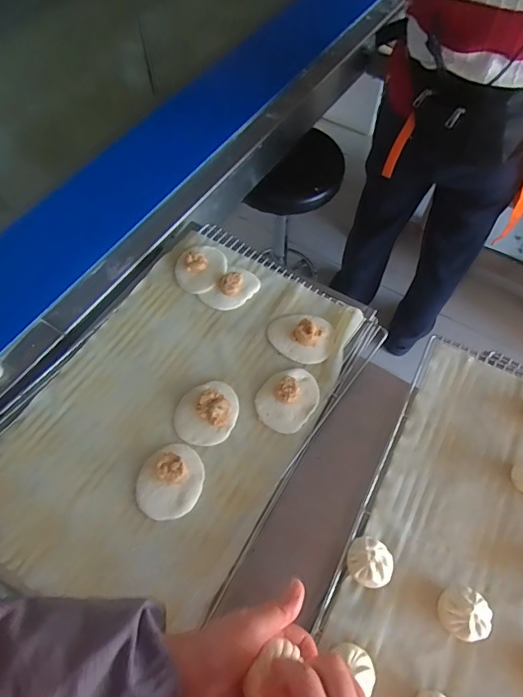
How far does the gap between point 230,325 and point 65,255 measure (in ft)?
1.812

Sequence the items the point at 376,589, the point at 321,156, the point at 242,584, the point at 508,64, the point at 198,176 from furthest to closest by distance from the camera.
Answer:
the point at 321,156, the point at 198,176, the point at 508,64, the point at 242,584, the point at 376,589

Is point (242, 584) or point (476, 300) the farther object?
point (476, 300)

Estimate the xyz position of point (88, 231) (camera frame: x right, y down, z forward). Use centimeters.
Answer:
(-41.2, -28.1, 107.2)

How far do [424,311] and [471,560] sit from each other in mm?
928

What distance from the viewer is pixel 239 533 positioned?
0.605 m

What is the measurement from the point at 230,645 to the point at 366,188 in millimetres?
1107

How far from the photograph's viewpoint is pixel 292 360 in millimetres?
725

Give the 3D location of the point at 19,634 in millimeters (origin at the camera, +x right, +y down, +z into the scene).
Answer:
(-177, 209, 328)

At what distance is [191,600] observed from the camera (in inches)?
22.34

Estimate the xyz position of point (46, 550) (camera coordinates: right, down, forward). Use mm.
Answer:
(-287, 270, 599)

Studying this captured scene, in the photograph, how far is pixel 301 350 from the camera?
2.373ft

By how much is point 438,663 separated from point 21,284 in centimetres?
102.7

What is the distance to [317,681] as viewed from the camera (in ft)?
1.041

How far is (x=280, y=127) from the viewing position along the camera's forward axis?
101.8 cm

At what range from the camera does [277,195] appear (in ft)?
3.596

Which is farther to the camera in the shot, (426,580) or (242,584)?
(242,584)

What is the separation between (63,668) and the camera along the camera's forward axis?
0.313m

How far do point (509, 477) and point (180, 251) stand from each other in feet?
2.083

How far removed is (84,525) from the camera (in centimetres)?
61.2

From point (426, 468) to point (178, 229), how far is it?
60.2cm

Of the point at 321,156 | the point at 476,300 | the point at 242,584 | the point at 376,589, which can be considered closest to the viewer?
the point at 376,589

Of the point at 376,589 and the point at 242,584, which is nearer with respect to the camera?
the point at 376,589
